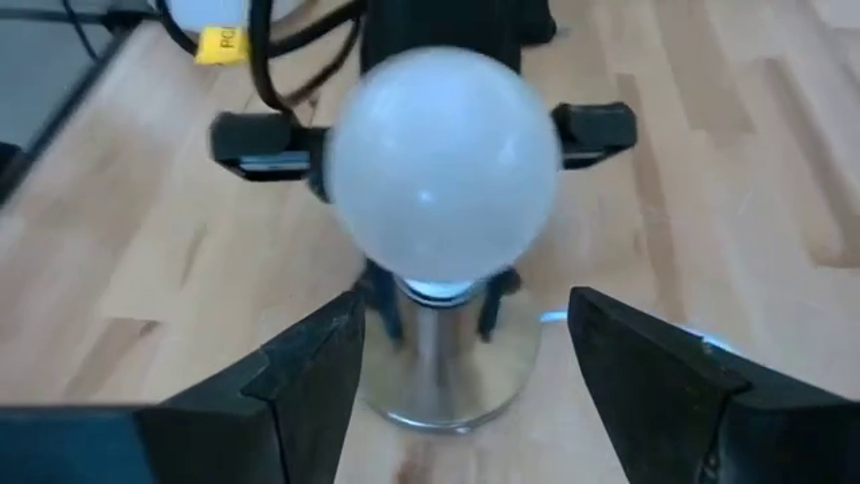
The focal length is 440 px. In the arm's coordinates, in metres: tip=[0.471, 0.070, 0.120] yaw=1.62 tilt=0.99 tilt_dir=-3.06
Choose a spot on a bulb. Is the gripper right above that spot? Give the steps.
Bulb: pixel (444, 149)
Going straight down, the gripper lands at: (468, 426)
Error right in the image ≈ -0.006 m
Error up in the image ≈ 0.017 m
Image right, in the arm's axes = (cos(yaw), sin(yaw)) = (cos(1.62), sin(1.62)) = (-0.049, 0.999)
Image up, in the arm's axes = (-sin(yaw), cos(yaw)) = (-0.999, -0.049)
Move = error right * image right + error up * image up = -0.006 * (-0.049, 0.999) + 0.017 * (-0.999, -0.049) = (-0.017, -0.007) m
New position = tip + move = (0.471, 0.070) + (-0.017, -0.007) = (0.454, 0.063) m
Distance to move = sqrt((-0.017)^2 + (-0.007)^2) = 0.018 m
Lined up (within 0.02 m)? 0.018 < 0.02, so yes
